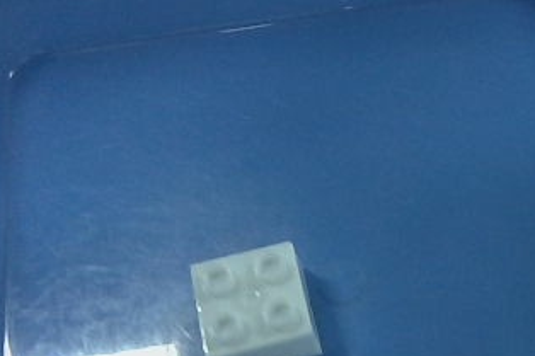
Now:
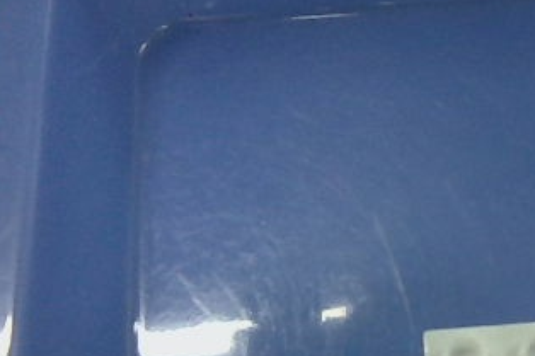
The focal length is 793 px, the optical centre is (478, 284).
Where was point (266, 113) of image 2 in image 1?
[103, 117]
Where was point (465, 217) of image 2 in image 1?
[245, 181]
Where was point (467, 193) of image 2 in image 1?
[247, 164]
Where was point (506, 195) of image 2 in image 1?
[275, 164]
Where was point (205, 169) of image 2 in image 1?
[58, 159]
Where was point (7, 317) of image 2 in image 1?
out of view
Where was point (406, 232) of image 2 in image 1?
[201, 194]
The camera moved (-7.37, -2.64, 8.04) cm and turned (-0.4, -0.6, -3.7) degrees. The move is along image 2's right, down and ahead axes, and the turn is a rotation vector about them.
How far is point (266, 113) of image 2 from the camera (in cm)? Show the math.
Same point in image 1: (103, 117)
Lens distortion: small
Corrected for the turn = (103, 117) rotated by (0.4, 0.6, 3.7) degrees = (124, 89)
Disparity in x = 124 − 266 = -142 px
Pixels from centre = 124 − 478 = -354 px
Depth = (focal length × move right − pixels from centre × move ahead) ÷ disparity = (793 × (-7.37) − (-354) × 8.04) ÷ (-142) = (-5844.41 − (-2846.16)) ÷ (-142) = -2998.25 ÷ (-142) = 21.1 cm
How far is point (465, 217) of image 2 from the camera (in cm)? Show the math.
Same point in image 1: (245, 181)
Lens distortion: small
Corrected for the turn = (245, 181) rotated by (0.4, 0.6, 3.7) degrees = (261, 161)
Disparity in x = 261 − 465 = -204 px
Pixels from centre = 261 − 478 = -217 px
Depth = (focal length × move right − pixels from centre × move ahead) ÷ disparity = (793 × (-7.37) − (-217) × 8.04) ÷ (-204) = (-5844.41 − (-1744.68)) ÷ (-204) = -4099.73 ÷ (-204) = 20.1 cm
